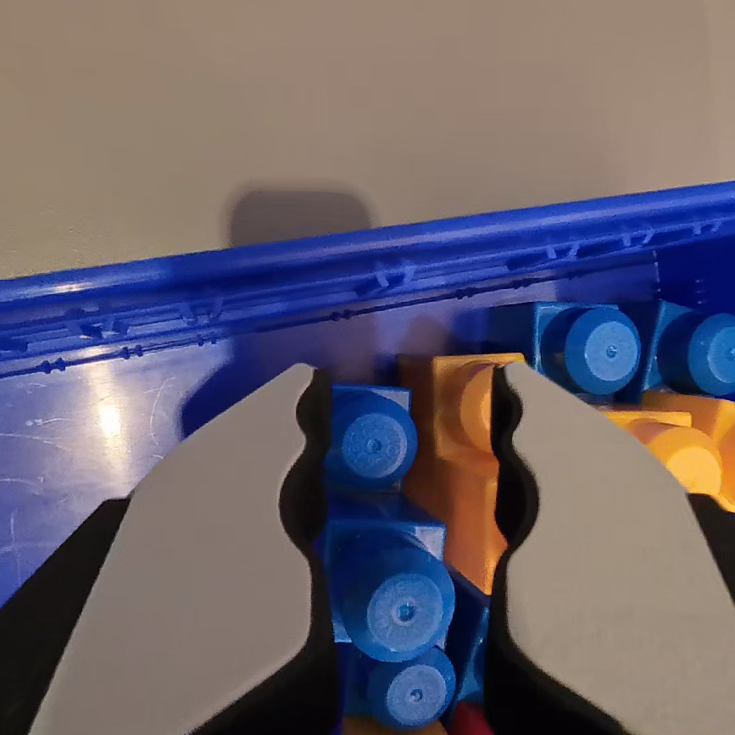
What depth would a depth sensor at the camera report for pixel (548, 13), in cm? Just the number. 25.9
distance camera pixel (72, 281)
Answer in cm. Just the number. 12.9
What depth would a depth sensor at the camera report for pixel (447, 589), in cm? Just the number. 15.4
